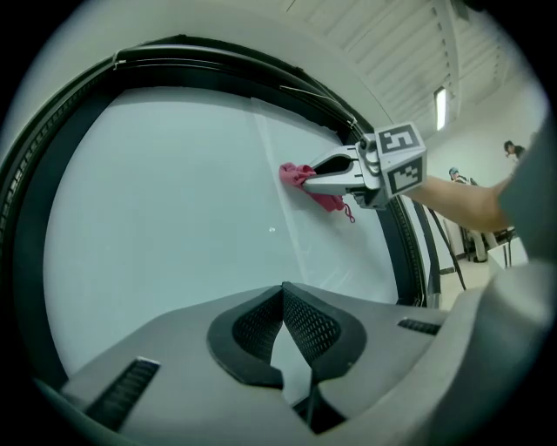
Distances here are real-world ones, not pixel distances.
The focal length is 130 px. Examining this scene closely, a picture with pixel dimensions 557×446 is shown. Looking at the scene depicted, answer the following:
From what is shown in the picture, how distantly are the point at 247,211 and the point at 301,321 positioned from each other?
0.148 m

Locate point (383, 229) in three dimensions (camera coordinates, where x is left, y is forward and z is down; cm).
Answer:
(-36.9, 40.0, 2.6)

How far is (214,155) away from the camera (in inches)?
7.35

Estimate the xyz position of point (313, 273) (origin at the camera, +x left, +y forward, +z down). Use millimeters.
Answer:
(-54, 199, 83)

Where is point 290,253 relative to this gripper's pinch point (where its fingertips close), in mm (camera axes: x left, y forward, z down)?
(-7, 83, -8)

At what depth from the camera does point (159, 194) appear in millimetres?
129

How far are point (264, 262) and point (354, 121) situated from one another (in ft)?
2.265

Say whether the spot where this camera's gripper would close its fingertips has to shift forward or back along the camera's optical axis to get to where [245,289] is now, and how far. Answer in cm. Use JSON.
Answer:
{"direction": "forward", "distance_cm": 3.4}

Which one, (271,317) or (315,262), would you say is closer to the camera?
(271,317)

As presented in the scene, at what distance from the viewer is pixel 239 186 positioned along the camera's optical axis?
0.624 feet

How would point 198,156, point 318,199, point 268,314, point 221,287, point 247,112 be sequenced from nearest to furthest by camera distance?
point 268,314, point 221,287, point 198,156, point 318,199, point 247,112

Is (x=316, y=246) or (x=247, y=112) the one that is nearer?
(x=316, y=246)

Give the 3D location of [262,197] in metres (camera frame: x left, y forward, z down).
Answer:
(0.028, 0.203, -0.040)

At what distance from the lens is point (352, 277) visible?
9.55 inches

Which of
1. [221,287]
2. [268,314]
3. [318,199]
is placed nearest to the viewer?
[268,314]

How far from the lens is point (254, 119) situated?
0.273 meters

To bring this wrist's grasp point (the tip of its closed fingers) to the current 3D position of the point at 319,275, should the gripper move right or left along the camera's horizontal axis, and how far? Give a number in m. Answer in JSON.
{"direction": "right", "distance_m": 0.057}

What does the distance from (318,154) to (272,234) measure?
29.4cm

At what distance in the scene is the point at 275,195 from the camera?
0.713ft

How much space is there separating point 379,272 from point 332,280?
0.209 meters

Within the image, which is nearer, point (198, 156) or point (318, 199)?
point (198, 156)

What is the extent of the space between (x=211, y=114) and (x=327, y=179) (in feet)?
0.907

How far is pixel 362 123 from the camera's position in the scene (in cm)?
142.2

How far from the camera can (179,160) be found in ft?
0.509

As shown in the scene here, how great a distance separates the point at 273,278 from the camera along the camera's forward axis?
0.166 meters

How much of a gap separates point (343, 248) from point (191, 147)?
0.337 metres

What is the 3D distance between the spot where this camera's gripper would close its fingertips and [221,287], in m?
0.080
